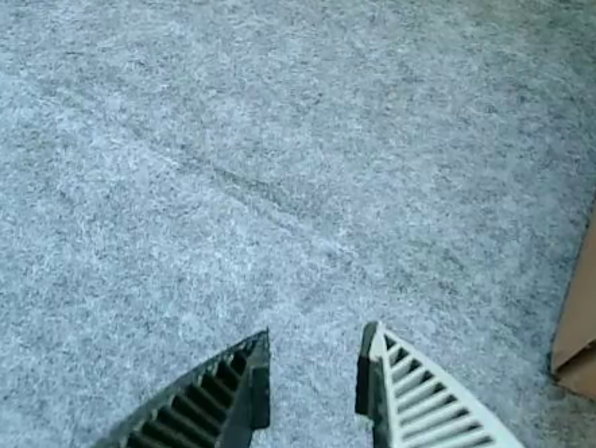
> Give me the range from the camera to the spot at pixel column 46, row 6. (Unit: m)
0.231m.
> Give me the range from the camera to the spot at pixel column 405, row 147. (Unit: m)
0.214m.
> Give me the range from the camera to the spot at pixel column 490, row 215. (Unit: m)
0.202m.
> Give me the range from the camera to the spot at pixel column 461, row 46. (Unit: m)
0.246m.
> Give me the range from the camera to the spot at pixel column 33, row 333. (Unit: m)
0.163m.
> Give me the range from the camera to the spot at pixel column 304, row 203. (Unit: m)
0.197m.
